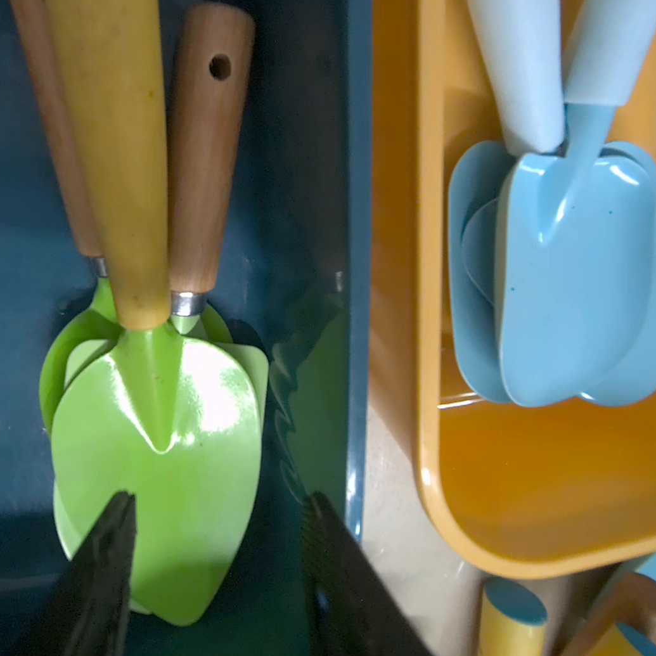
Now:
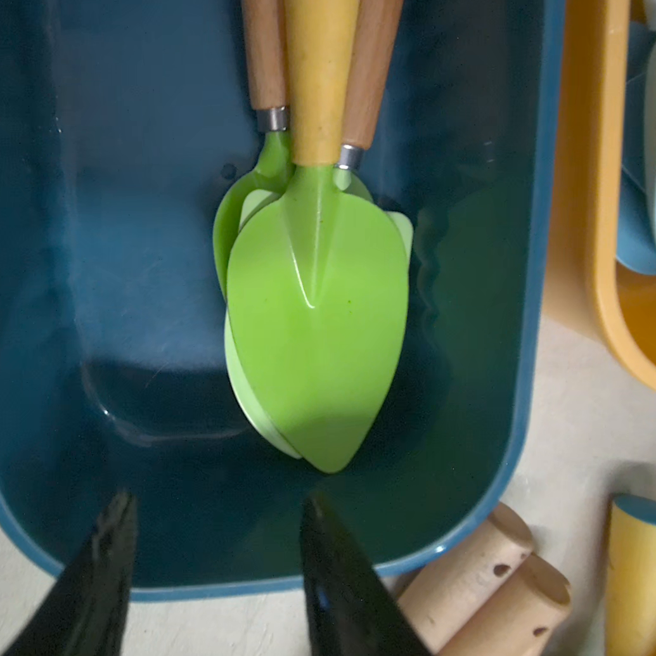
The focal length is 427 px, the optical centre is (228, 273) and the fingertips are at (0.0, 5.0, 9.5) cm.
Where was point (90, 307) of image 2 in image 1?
out of view
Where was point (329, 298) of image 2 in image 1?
[178, 443]
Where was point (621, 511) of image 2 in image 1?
[488, 602]
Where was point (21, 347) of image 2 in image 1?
out of view
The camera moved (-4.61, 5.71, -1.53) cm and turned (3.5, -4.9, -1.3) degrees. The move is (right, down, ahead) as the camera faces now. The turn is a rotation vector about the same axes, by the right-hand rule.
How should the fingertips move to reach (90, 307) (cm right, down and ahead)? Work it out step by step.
Same point in image 1: out of view, so can't triangulate
Depth by eye ≈ 17.3 cm
Right of the camera = (x - centre x) × depth / focal length = (90 - 228) × 17.3 / 427 = -5.6 cm
Down from the camera = (y - centre y) × depth / focal length = (307 - 273) × 17.3 / 427 = 1.4 cm
From the fingertips = (right, down, depth) - fingertips = (-5.6, 1.4, 17.3) - (0.0, 5.0, 9.5) = (-5.6, -3.6, 7.8) cm
Between the fingers? no
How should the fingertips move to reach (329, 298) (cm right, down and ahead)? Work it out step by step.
Same point in image 1: (178, 443)
Lens distortion: small
With the camera's turn undone = (178, 443) rotated by (-3.5, 4.9, 1.3) degrees = (210, 472)
Shift in y = 472 - 298 = 174 px
Pixels from centre = 472 - 273 = 199 px
Depth = (focal length × move down - pixels from centre × move ahead) / shift = (427 × 5.71 - 199 × (-1.53)) / 174 = (2438.17 - (-304.47)) / 174 = 2742.64 / 174 = 15.8 cm
Right of the camera = (x - centre x) × depth / focal length = (329 - 228) × 15.8 / 427 = 3.7 cm
Down from the camera = (y - centre y) × depth / focal length = (298 - 273) × 15.8 / 427 = 0.9 cm
From the fingertips = (right, down, depth) - fingertips = (3.7, 0.9, 15.8) - (0.0, 5.0, 9.5) = (3.7, -4.1, 6.3) cm
Between the fingers? no
